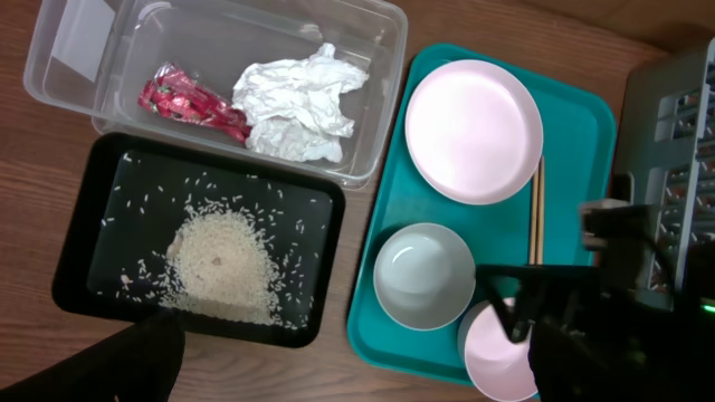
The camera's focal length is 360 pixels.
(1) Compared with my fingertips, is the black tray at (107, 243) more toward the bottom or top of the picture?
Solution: The black tray at (107, 243) is nearer the top of the picture than the fingertips.
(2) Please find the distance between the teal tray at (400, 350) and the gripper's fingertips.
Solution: Looks like 387 millimeters.
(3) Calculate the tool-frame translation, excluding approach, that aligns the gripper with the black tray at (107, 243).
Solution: It's 278 millimeters to the left and 145 millimeters down.
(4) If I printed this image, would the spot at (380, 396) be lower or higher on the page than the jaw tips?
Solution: In the image, the spot at (380, 396) appears lower than the jaw tips.
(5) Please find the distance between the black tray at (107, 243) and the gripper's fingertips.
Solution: Looks like 412 millimeters.
